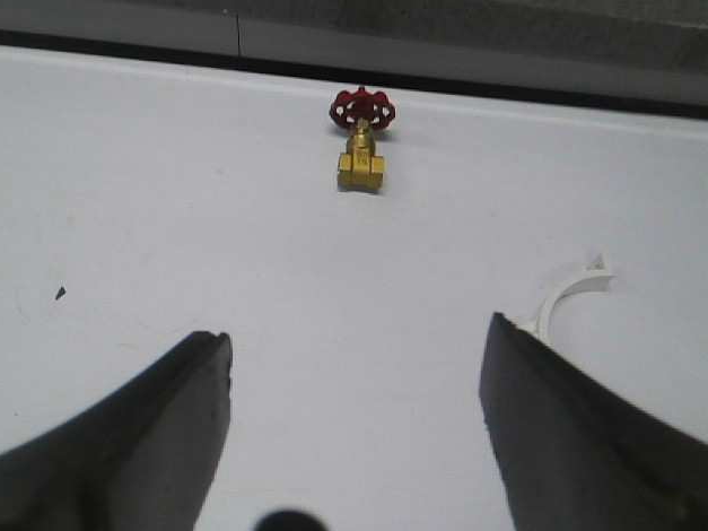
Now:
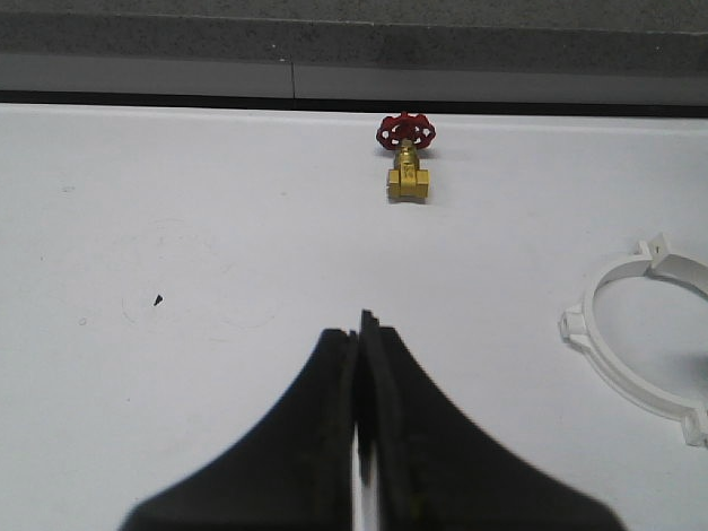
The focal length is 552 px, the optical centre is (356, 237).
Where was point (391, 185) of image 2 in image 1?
[341, 172]
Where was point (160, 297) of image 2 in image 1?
[64, 290]
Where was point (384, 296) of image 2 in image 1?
[324, 301]
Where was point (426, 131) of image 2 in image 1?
[385, 111]
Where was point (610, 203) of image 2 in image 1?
[575, 206]
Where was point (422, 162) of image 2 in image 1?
[379, 145]
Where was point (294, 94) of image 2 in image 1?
[239, 52]
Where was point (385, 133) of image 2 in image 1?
[340, 109]
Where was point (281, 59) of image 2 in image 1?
[224, 10]
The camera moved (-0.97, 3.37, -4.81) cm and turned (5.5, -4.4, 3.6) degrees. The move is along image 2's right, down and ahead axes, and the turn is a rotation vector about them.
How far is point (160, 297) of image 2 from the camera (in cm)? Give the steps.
In image 1: (64, 290)
Lens distortion: small
Without the rotation = (64, 290) rotated by (-5.5, 4.4, -3.6) degrees = (118, 358)
Shift in y = 358 - 297 = 61 px
Pixels from centre = 358 - 237 = 121 px
Depth = (focal length × move down - pixels from centre × move ahead) / shift = (552 × 3.37 - 121 × (-4.81)) / 61 = (1860.24 - (-582.01)) / 61 = 2442.25 / 61 = 40.0 cm
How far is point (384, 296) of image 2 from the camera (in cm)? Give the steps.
In image 1: (324, 301)
Lens distortion: small
Without the rotation = (324, 301) rotated by (-5.5, 4.4, -3.6) degrees = (372, 356)
Shift in y = 356 - 296 = 60 px
Pixels from centre = 356 - 237 = 119 px
Depth = (focal length × move down - pixels from centre × move ahead) / shift = (552 × 3.37 - 119 × (-4.81)) / 60 = (1860.24 - (-572.39)) / 60 = 2432.63 / 60 = 40.5 cm
